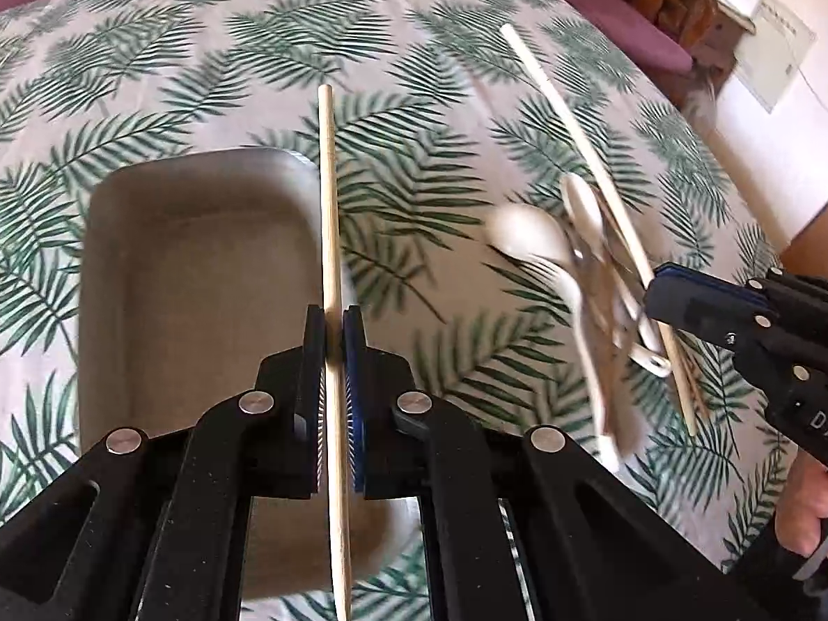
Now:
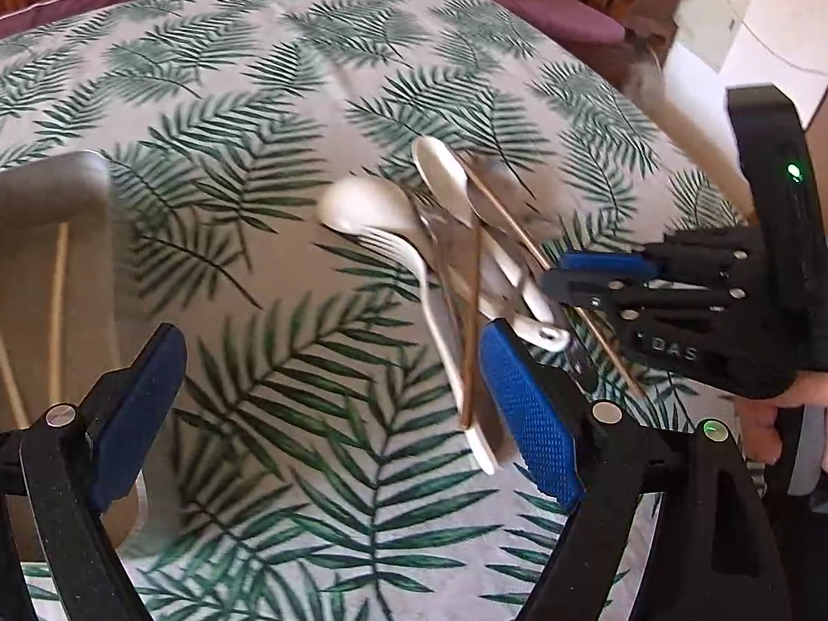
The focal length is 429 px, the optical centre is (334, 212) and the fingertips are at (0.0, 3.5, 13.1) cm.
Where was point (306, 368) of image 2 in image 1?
[485, 379]
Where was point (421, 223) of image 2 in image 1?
[575, 256]
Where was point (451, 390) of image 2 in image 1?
[590, 402]
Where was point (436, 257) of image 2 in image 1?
[584, 289]
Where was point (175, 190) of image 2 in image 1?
[347, 193]
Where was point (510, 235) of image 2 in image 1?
[633, 274]
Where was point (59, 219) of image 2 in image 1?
[223, 211]
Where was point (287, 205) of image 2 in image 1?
[455, 222]
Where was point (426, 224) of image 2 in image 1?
[579, 258]
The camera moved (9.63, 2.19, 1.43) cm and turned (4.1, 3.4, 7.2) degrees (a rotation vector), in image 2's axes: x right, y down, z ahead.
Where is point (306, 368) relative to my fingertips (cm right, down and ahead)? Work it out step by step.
In image 1: (485, 379)
Lens distortion: too large to triangulate
Depth by eye ~ 19.7 cm
Right of the camera ~ -1.4 cm
Down from the camera ~ 7.5 cm
From the fingertips = (right, down, depth) - fingertips = (-1.4, 7.5, 19.7) - (0.0, 3.5, 13.1) = (-1.4, 4.0, 6.6) cm
Between the fingers? no
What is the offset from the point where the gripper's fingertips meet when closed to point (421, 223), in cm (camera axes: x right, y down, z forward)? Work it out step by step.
In image 1: (575, 256)
Lens distortion: too large to triangulate
Depth by eye ~ 24.0 cm
Right of the camera = (x - centre x) * depth / focal length = (421 - 334) * 24.0 / 429 = 4.9 cm
Down from the camera = (y - centre y) * depth / focal length = (223 - 212) * 24.0 / 429 = 0.6 cm
From the fingertips = (right, down, depth) - fingertips = (4.9, 0.6, 24.0) - (0.0, 3.5, 13.1) = (4.9, -2.9, 10.9) cm
Between the fingers? no
